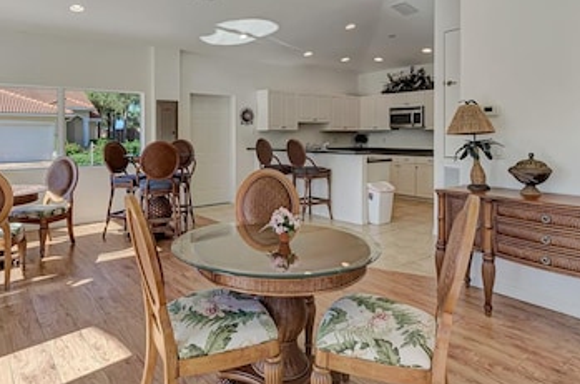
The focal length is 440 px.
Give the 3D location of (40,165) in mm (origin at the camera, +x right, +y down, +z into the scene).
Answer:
(-3380, -369, 5611)

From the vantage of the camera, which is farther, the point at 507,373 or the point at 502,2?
the point at 502,2

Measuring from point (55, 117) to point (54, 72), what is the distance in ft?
2.01

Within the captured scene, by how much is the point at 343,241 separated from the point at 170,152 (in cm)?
303

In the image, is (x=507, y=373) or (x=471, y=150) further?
(x=471, y=150)

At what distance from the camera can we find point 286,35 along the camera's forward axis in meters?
6.76

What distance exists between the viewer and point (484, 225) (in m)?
3.19

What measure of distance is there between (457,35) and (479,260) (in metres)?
2.48

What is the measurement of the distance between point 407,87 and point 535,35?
216 inches

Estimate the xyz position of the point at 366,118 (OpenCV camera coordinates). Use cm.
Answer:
(157, -159, 925)

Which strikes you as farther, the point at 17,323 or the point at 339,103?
the point at 339,103

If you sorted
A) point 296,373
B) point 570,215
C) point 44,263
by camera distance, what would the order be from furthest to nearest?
point 44,263
point 570,215
point 296,373

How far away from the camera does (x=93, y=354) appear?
8.50ft

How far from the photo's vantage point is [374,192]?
20.3 feet

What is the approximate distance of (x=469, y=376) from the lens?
2501 millimetres

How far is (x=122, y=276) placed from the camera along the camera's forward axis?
3.93 m

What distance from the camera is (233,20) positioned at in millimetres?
5923

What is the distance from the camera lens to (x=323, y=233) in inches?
99.3

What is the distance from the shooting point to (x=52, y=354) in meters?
2.58

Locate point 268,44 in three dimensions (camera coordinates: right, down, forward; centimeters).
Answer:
(-38, -249, 701)

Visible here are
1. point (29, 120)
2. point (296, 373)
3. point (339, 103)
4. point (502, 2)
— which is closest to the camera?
point (296, 373)

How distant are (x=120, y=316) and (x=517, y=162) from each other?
3.11 meters

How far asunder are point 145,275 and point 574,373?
2292mm
